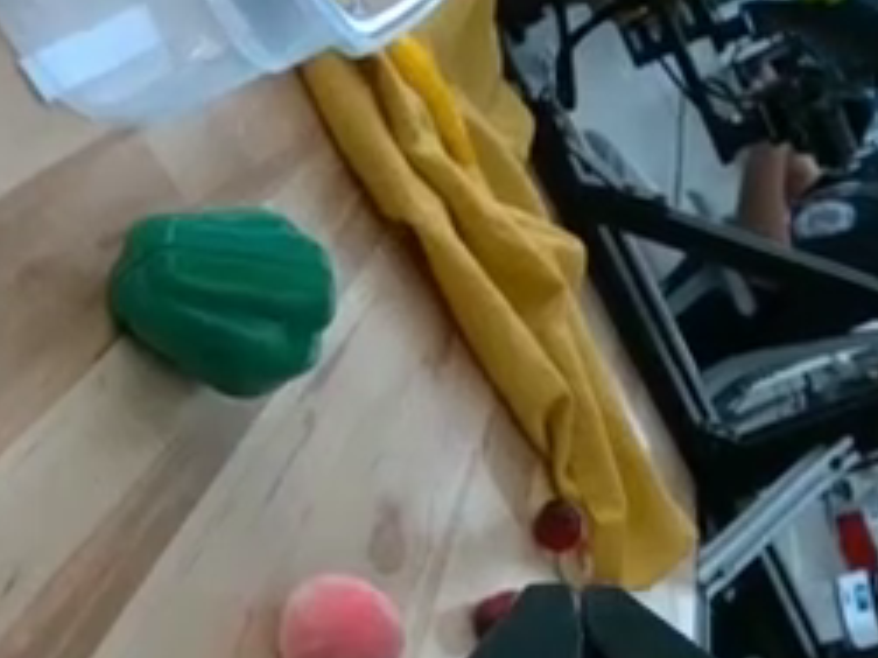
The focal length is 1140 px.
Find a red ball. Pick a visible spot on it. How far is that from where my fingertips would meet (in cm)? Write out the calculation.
Where the fingertips would meet: pixel (596, 647), depth ≈ 11.0 cm
Red ball: pixel (337, 624), depth ≈ 30.2 cm
Forward = object depth − fingertip depth = 30.2 − 11.0 = 19.2 cm
Right of the fingertips ≈ -5.1 cm
Down from the fingertips ≈ 2.8 cm
Straight-line distance = √(forward² + right² + down²) = √(19.2² + (-5.1)² + 2.8²) = 20.1 cm
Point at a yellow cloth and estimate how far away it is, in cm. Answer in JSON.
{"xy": [425, 110], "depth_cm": 49.8}
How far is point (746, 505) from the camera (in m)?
0.834
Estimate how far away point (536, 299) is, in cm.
54.8
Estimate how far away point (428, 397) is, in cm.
45.6
